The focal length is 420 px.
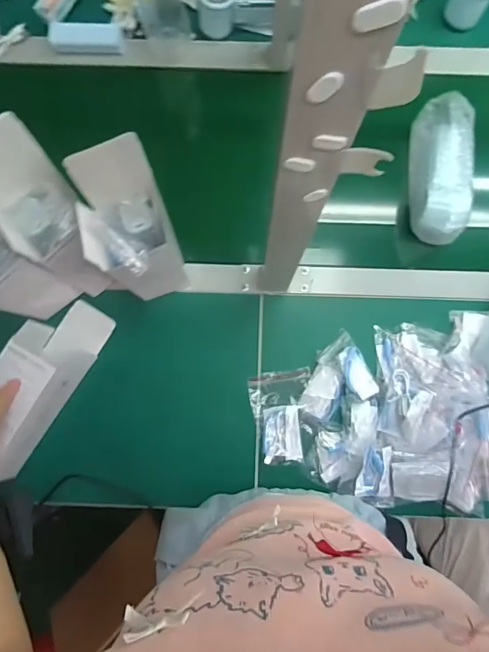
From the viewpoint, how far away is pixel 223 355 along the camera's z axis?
0.701 m

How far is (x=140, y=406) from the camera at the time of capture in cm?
65.8

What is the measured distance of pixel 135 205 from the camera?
441 millimetres

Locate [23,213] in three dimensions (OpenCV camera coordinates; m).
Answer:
(-0.230, -0.116, 0.439)

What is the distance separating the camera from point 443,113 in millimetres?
570

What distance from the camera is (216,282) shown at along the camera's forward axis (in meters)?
0.600

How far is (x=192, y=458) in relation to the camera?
2.221 feet

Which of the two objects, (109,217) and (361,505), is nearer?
(109,217)

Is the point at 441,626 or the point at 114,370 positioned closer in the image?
the point at 441,626

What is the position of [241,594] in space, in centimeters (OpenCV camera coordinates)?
(-0.2, 15.0, 23.3)

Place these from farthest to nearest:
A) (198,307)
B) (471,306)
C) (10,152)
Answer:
1. (198,307)
2. (471,306)
3. (10,152)

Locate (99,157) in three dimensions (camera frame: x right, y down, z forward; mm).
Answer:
(-134, -154, 389)

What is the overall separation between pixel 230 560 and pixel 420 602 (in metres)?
0.113

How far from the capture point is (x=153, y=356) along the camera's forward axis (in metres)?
0.666

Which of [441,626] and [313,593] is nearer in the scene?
[441,626]

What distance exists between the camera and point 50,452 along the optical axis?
0.579 m

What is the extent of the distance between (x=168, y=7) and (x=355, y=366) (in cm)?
58.4

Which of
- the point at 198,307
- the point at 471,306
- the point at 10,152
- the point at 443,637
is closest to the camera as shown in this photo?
the point at 443,637

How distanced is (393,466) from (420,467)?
0.032 meters

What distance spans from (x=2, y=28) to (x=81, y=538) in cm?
148.3

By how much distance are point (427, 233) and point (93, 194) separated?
41.7 centimetres

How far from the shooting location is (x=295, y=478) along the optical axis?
1.838ft

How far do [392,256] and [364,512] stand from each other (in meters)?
0.400
